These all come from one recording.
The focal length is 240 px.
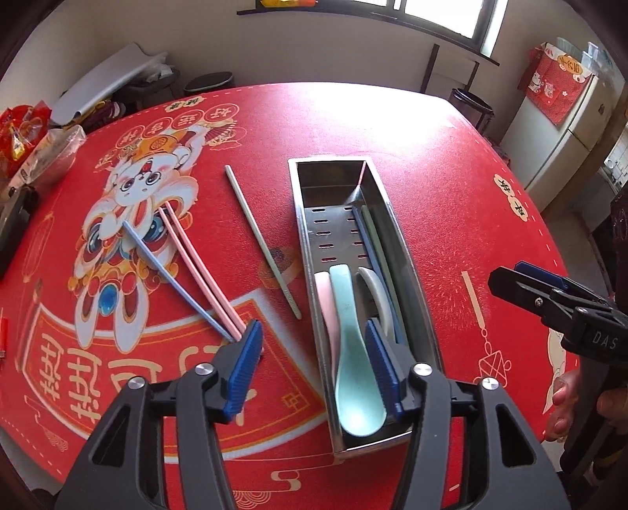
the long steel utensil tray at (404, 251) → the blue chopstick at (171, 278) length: 9 inches
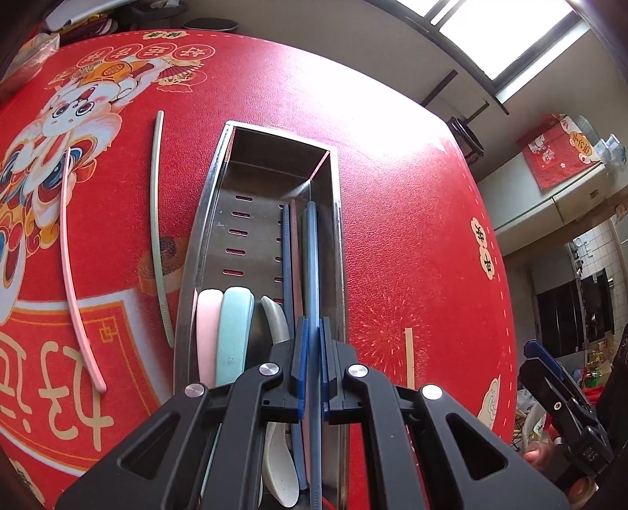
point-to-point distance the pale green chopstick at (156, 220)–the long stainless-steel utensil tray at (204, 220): 2 inches
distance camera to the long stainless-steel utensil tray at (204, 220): 5 inches
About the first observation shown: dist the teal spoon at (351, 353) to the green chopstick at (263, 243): 5 inches
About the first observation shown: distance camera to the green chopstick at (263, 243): 9 inches
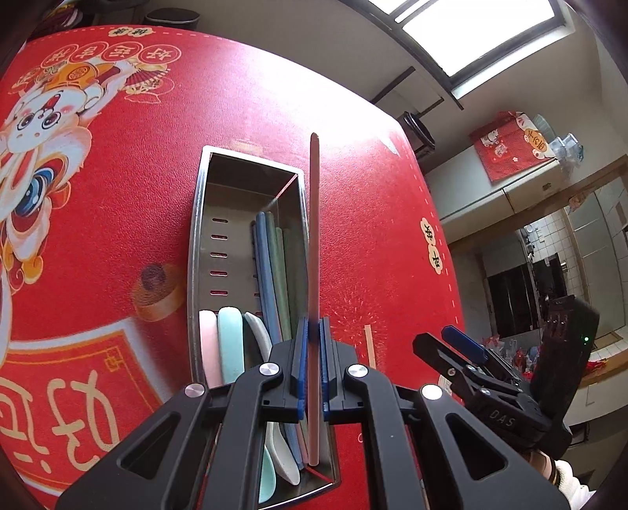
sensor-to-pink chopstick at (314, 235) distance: 5 inches
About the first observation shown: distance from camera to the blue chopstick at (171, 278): 8 inches
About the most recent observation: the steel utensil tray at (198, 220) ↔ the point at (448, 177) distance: 73 inches
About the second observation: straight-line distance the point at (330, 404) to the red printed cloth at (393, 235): 8 inches
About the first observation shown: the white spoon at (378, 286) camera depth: 8 inches
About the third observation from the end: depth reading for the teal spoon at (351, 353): 7 inches
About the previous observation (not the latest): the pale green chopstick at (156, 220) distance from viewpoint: 6 inches
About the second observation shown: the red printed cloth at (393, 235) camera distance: 9 inches
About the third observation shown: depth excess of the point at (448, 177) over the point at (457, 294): 43 inches
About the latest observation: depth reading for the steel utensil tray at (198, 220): 6 inches
